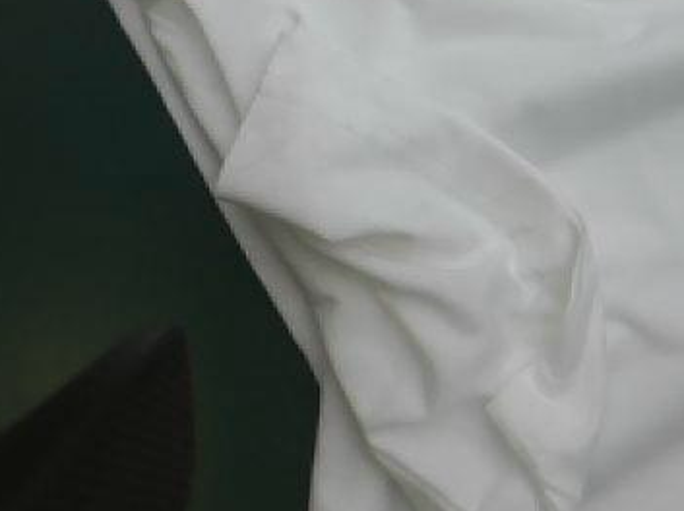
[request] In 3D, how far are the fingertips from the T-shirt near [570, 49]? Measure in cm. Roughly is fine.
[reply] 20
